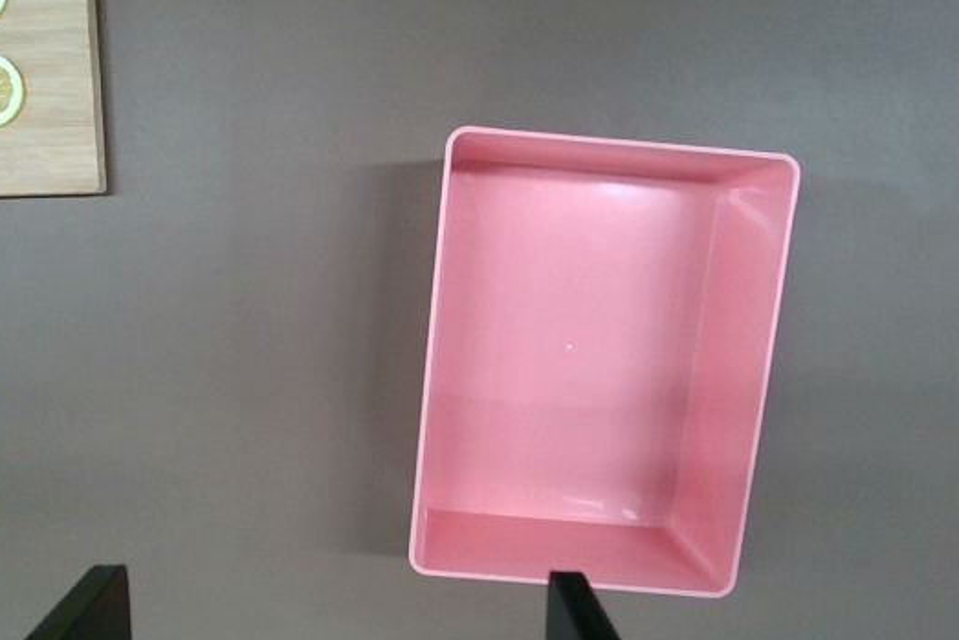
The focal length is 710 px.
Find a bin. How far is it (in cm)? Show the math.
Pixel: (617, 147)
Edge pixels: (428, 348), (768, 379)
Apparent span = sqrt((768 - 428)^2 + (379 - 348)^2) = 341 px
Actual span: about 25.6 cm
Distance = focal length * actual span / apparent span = 710 * 25.6 / 341 = 53.3 cm
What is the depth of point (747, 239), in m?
0.539
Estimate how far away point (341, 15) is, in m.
0.565
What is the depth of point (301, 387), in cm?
60.5
